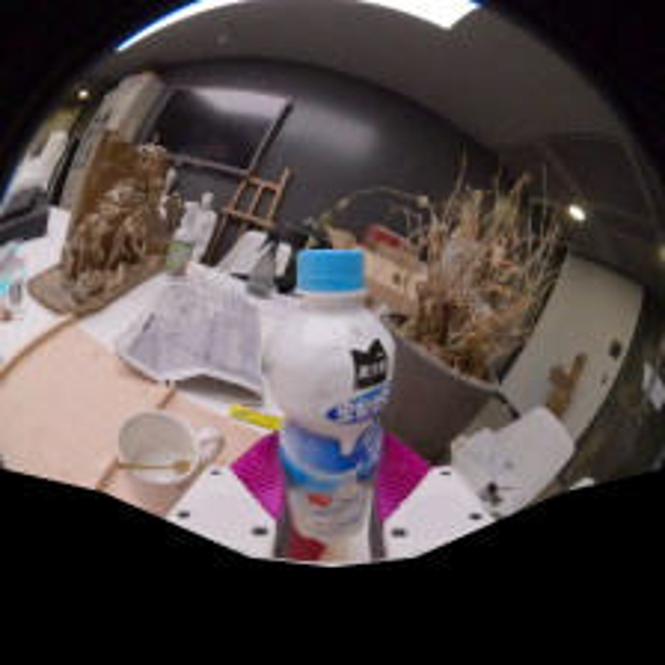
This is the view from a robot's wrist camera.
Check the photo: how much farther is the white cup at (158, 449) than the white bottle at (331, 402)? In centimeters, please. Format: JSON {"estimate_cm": 13.2}
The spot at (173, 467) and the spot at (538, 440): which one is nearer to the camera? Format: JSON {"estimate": "spot at (173, 467)"}
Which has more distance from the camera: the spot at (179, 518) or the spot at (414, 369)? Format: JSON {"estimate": "spot at (414, 369)"}
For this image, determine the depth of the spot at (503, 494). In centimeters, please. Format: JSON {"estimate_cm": 71.7}
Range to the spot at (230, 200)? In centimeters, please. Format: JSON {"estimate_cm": 202.6}
